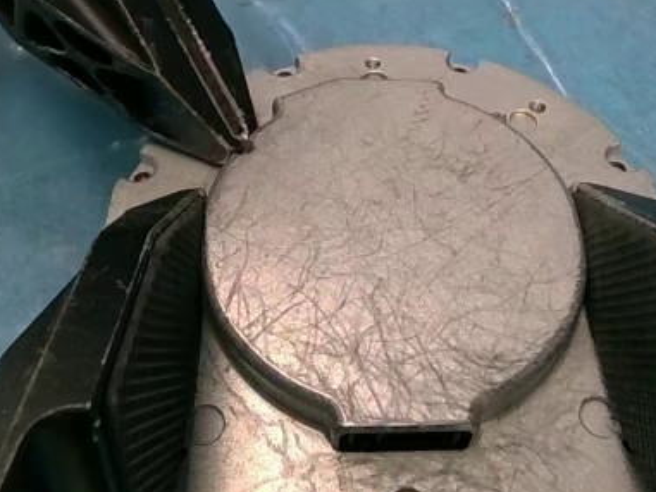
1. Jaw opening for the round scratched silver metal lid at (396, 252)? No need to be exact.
~2 inches.
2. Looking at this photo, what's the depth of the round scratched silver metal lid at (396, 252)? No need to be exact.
~4 inches.
